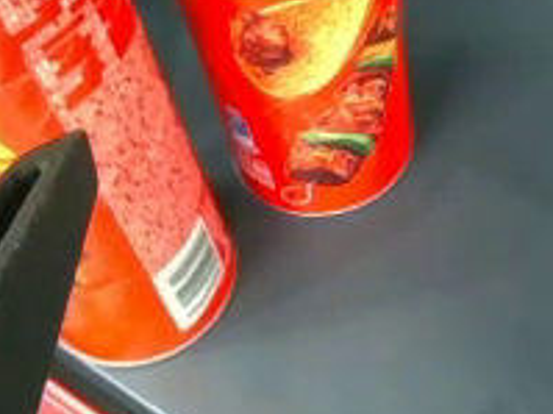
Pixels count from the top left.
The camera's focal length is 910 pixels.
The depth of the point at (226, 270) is 290 millimeters.
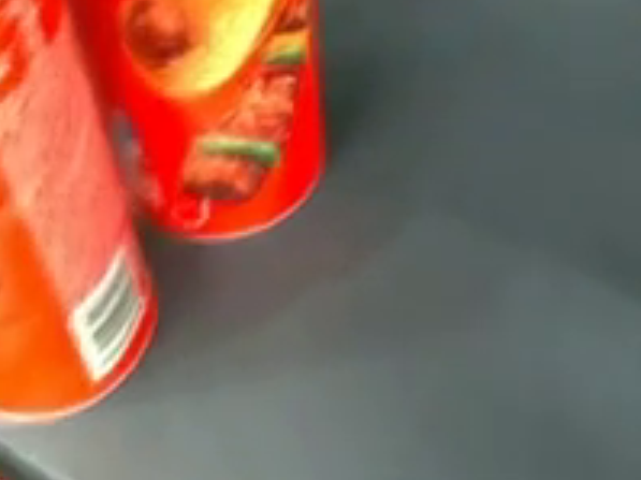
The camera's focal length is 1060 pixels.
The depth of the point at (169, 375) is 283 millimeters.
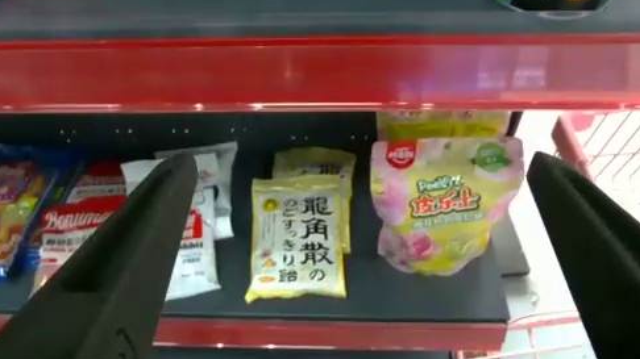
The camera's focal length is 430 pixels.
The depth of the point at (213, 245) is 614 millimeters.
